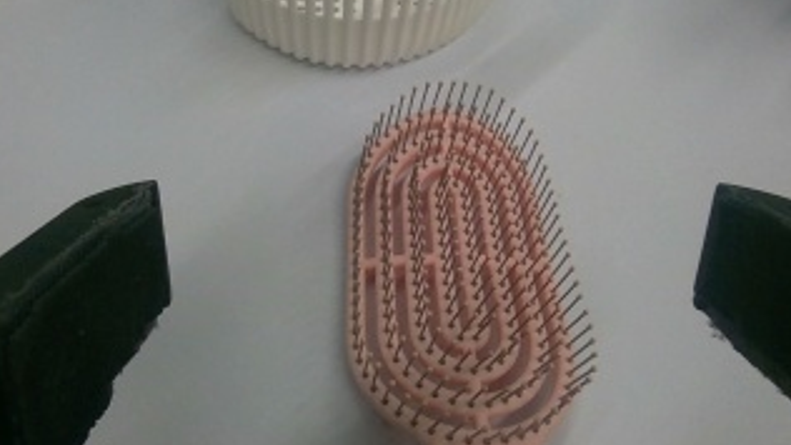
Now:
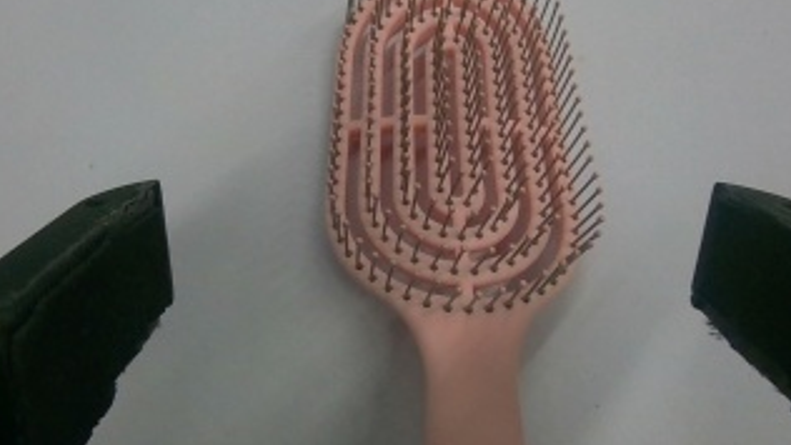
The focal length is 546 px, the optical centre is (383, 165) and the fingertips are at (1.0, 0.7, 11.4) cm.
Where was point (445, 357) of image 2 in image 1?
out of view
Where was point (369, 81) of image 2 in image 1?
[381, 221]
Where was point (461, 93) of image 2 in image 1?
[463, 234]
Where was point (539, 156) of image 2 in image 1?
[534, 292]
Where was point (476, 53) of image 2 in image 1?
[474, 196]
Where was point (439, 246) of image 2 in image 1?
[454, 379]
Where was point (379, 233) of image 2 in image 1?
[400, 369]
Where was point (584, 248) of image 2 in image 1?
[583, 382]
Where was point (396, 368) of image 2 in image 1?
out of view
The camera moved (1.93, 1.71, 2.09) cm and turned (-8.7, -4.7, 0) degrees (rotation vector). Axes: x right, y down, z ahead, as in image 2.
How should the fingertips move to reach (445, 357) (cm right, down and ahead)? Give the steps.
Same point in image 1: out of view, so can't triangulate
Estimated depth ≈ 12.2 cm
Right of the camera = (x − centre x) × depth ÷ focal length = (445 − 383) × 12.2 ÷ 546 = 1.4 cm
Down from the camera = (y − centre y) × depth ÷ focal length = (357 − 165) × 12.2 ÷ 546 = 4.3 cm
Offset = (right, down, depth) − fingertips = (1.4, 4.3, 12.2) − (1.0, 0.7, 11.4) = (0.4, 3.6, 0.8) cm
Between the fingers? no
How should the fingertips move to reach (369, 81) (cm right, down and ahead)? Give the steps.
Same point in image 1: (381, 221)
Lens distortion: small
With the camera's turn undone = (381, 221) rotated by (8.7, 4.7, 0) degrees = (426, 138)
Shift in x = 426 − 369 = 57 px
Pixels from centre = 426 − 383 = 43 px
Depth = (focal length × move right − pixels from centre × move ahead) ÷ shift = (546 × 1.93 − 43 × 2.09) ÷ 57 = (1053.78 − 89.87) ÷ 57 = 963.91 ÷ 57 = 16.9 cm
Right of the camera = (x − centre x) × depth ÷ focal length = (369 − 383) × 16.9 ÷ 546 = -0.4 cm
Down from the camera = (y − centre y) × depth ÷ focal length = (81 − 165) × 16.9 ÷ 546 = -2.6 cm
Offset = (right, down, depth) − fingertips = (-0.4, -2.6, 16.9) − (1.0, 0.7, 11.4) = (-1.4, -3.3, 5.5) cm
Between the fingers? no
